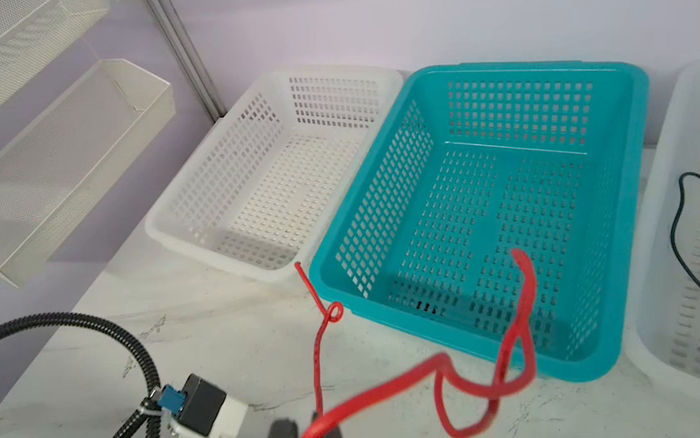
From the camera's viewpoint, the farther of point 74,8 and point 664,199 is point 74,8.
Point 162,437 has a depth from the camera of 30.3 centimetres.
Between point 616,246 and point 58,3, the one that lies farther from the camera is point 58,3.
